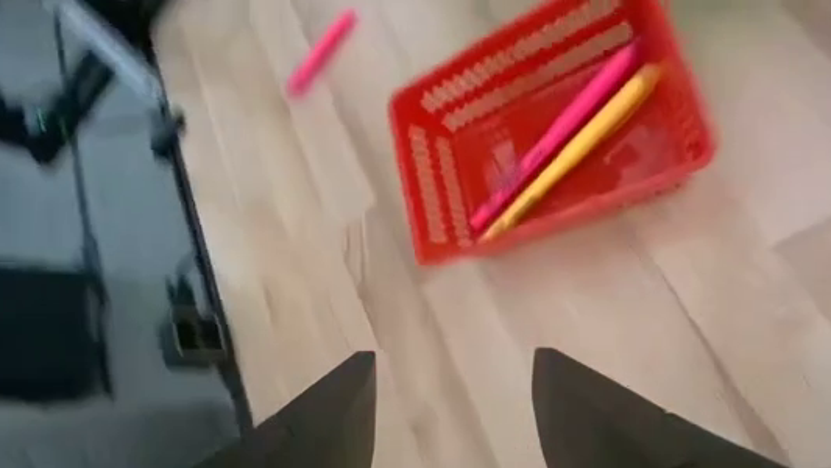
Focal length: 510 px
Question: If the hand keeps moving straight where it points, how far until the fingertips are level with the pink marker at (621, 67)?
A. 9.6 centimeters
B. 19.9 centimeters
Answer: B

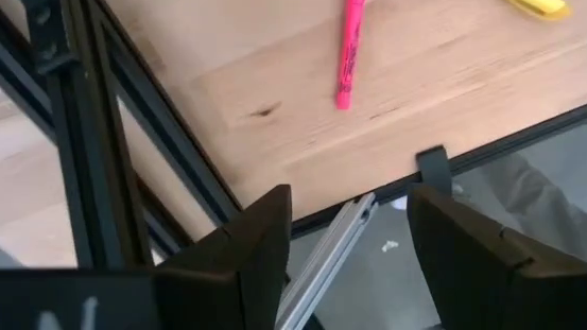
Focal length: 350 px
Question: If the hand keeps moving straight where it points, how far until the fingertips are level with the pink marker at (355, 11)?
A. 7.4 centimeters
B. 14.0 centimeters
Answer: B

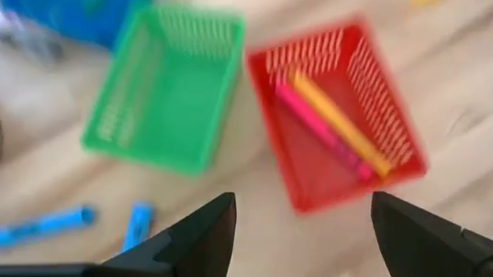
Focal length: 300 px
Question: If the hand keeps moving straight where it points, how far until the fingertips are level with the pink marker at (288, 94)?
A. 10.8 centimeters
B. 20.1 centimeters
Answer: B

